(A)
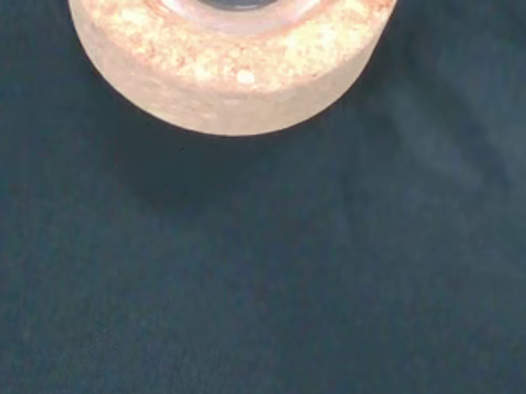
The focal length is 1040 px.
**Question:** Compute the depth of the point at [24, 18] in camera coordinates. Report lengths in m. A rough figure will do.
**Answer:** approximately 0.25 meters

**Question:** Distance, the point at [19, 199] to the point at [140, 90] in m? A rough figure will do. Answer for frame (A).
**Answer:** approximately 0.04 meters

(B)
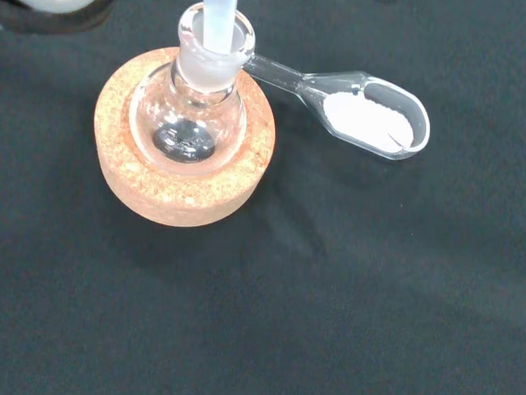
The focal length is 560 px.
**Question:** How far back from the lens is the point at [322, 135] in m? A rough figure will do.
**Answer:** approximately 0.29 meters

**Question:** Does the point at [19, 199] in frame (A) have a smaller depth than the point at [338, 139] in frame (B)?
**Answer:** yes

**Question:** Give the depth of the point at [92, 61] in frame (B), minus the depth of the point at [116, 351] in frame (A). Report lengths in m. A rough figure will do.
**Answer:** 0.04 meters

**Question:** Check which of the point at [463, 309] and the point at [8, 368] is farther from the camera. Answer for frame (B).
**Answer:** the point at [463, 309]

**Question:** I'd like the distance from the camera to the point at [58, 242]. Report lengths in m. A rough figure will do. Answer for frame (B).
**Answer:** approximately 0.24 meters

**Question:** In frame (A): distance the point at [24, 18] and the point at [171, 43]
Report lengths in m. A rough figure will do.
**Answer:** approximately 0.05 meters

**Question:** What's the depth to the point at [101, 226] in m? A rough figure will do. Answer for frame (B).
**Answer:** approximately 0.25 meters

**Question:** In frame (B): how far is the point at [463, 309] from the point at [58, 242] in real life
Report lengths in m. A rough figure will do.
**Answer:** approximately 0.19 meters

